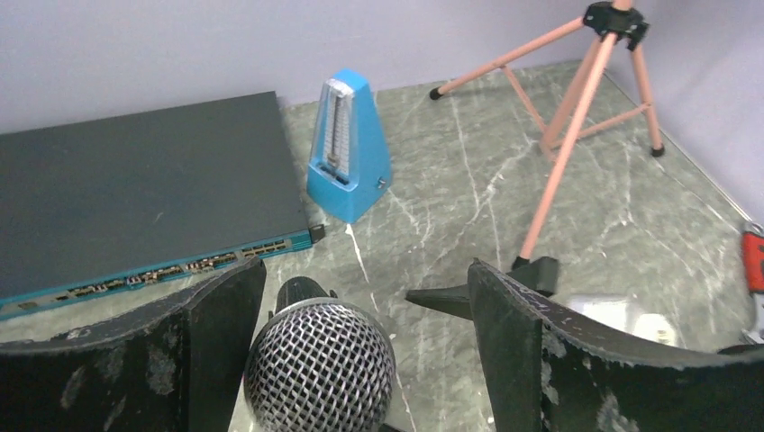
Taking the top-left corner as the origin, which would have the maximum y pixel coordinate, the microphone or the blue metronome?
Answer:
The microphone.
For a loop over y counting up from 0 in top-left-origin pixel coordinates, which is reached first, the blue metronome or the microphone?
Answer:
The blue metronome.
